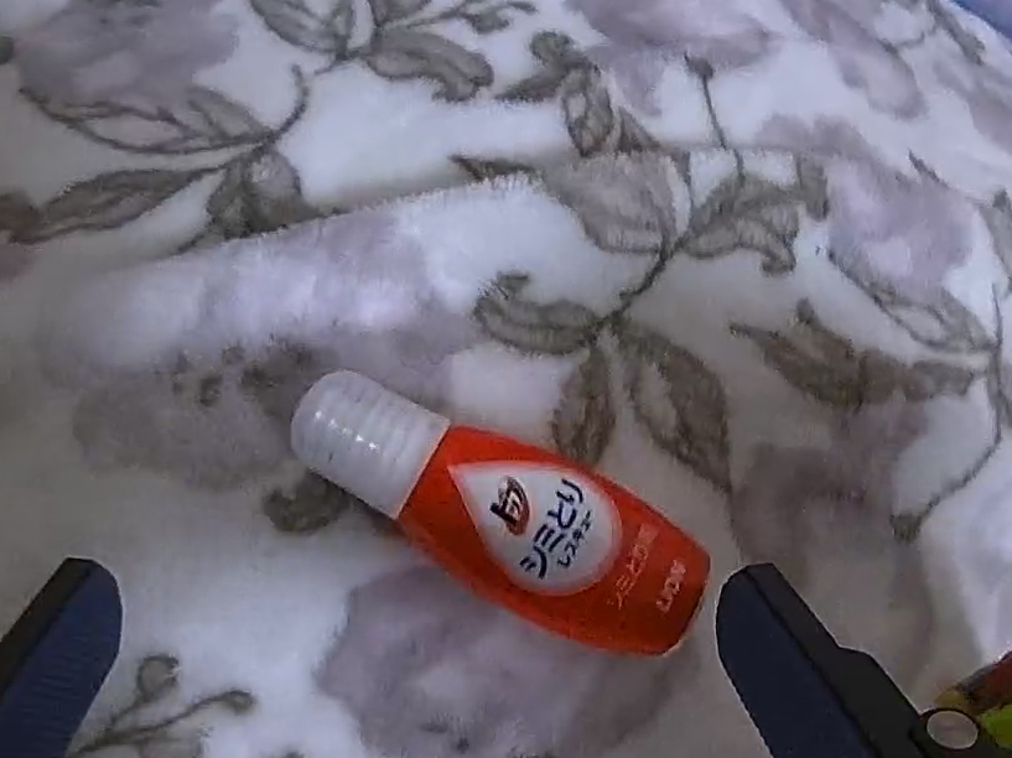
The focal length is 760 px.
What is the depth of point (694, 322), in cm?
15.6
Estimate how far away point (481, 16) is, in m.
0.19
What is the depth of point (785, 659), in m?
0.09
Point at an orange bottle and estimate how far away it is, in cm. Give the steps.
Pixel: (539, 534)
Opposite edges: (461, 579), (529, 444)
Size in the image = sqrt((529 - 461)^2 + (579 - 444)^2) = 151 px
True size ≈ 2.5 cm
Depth = focal length * true size / size in the image = 760 * 2.5 / 151 = 12.6 cm
